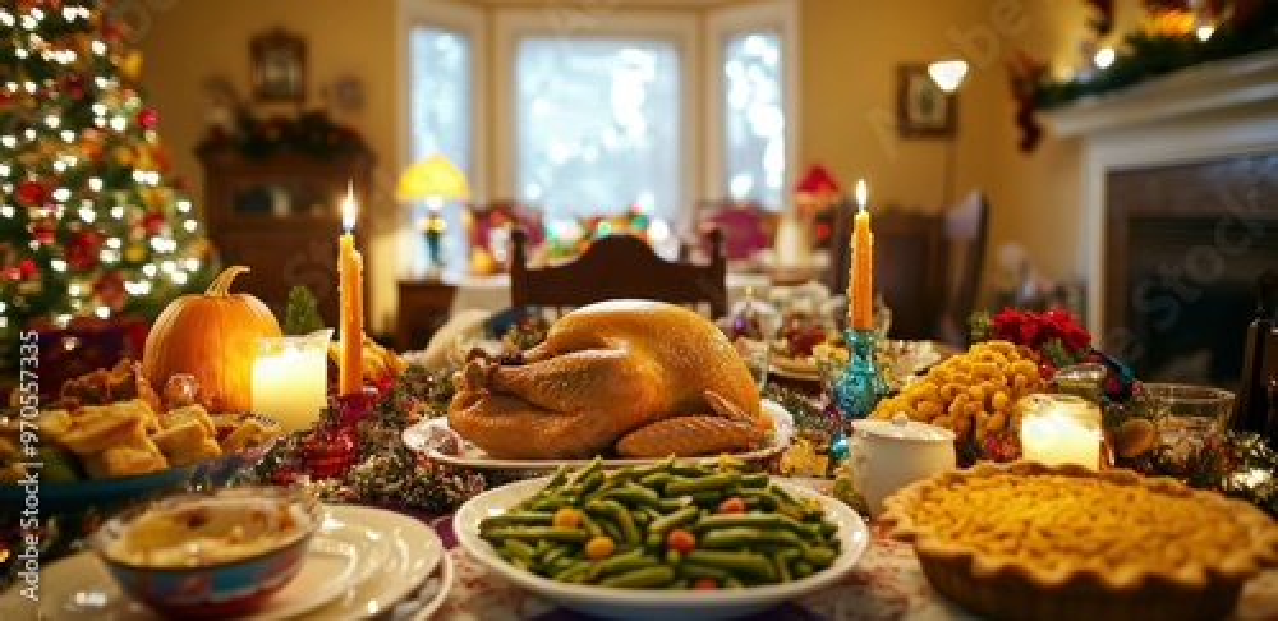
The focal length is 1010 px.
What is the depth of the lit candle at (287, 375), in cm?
115.4
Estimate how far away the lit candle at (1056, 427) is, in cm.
95.5
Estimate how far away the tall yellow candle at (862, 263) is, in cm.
121.4
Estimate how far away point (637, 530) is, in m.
0.774
